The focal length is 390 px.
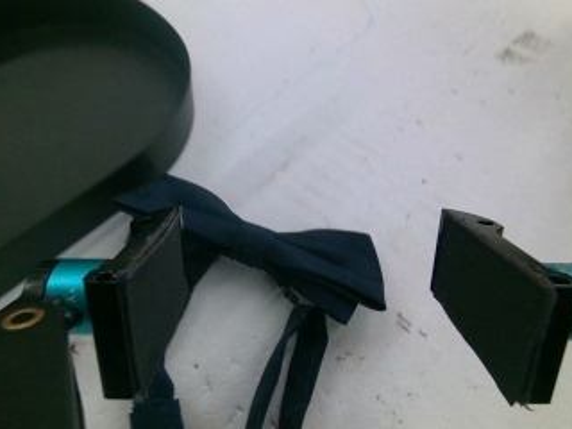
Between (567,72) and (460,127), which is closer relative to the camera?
(460,127)

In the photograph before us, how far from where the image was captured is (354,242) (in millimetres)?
185

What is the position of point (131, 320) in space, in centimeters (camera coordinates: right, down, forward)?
(-2.8, 1.9, 6.8)

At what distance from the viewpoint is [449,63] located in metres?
0.282

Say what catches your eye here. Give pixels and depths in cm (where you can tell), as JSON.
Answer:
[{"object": "trailing strap", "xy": [301, 370], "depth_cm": 16.4}, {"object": "navy bow tie", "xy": [286, 256]}]

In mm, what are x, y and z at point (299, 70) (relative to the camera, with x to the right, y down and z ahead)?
(9, -97, 262)

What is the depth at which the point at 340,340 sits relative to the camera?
0.588 ft

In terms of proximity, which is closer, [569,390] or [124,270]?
[124,270]

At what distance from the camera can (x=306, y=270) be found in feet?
0.540

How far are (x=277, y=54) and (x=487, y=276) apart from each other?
226 mm

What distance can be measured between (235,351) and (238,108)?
0.472ft

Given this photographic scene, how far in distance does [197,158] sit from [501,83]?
22.0 cm

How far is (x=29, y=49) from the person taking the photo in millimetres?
241

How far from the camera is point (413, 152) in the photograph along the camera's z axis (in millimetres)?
238

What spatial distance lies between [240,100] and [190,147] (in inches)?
1.85

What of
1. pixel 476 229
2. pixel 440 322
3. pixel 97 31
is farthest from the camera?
pixel 97 31

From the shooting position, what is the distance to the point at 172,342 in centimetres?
17.0

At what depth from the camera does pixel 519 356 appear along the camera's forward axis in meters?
0.074
